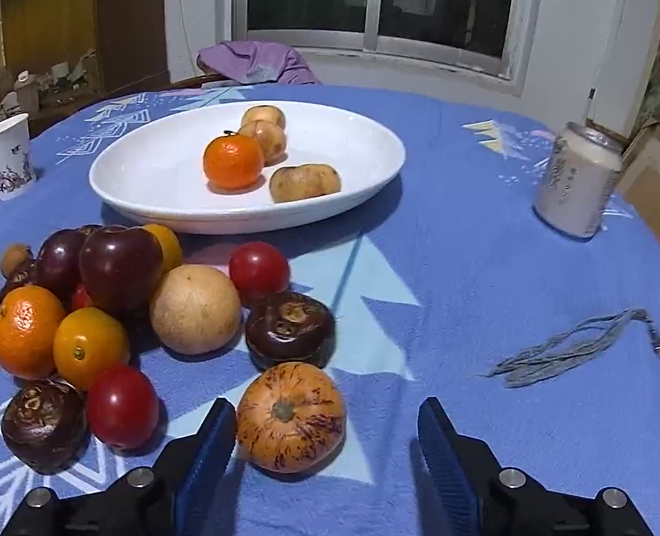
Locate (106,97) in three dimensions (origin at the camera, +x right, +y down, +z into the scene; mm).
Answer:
(-729, -589, 981)

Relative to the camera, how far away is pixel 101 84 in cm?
97.7

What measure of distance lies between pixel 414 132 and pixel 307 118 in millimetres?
138

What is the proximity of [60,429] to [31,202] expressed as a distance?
0.985 feet

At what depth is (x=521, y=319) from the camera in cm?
19.4

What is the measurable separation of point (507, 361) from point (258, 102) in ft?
1.177

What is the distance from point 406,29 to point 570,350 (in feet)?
4.724

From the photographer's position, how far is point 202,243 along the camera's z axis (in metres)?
0.232

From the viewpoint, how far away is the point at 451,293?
0.207 m

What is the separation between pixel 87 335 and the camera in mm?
128

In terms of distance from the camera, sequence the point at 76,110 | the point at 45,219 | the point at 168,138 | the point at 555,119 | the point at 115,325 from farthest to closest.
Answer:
the point at 555,119, the point at 76,110, the point at 168,138, the point at 45,219, the point at 115,325

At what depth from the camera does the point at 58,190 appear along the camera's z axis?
0.998ft

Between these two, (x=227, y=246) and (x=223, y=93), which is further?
(x=223, y=93)

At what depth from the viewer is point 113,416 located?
110 millimetres

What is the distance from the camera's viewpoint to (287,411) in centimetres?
11.5

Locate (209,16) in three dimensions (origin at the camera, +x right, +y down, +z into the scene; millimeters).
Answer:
(-463, -1006, 1167)

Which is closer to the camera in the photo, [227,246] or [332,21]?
[227,246]

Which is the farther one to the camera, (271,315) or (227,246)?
(227,246)

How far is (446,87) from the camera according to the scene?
1226 mm

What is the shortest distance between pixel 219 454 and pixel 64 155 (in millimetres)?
480

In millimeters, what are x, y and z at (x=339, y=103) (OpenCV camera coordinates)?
(14, -236, 496)

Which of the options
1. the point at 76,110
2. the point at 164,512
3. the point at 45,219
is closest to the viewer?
the point at 164,512

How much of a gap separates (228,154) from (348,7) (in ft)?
4.478
